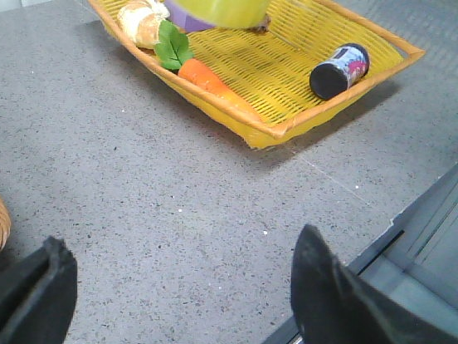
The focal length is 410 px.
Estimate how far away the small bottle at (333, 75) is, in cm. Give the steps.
Actual size ≈ 8.4 cm
Opposite edges: (313, 92), (365, 50)
Apparent size = sqrt((365 - 313)^2 + (92 - 50)^2) = 67 px
Distance from the camera = focal length * actual size / apparent size = 410 * 8.4 / 67 = 51.4 cm
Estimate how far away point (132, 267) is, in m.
0.333
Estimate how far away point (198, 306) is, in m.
0.312
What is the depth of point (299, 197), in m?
0.400
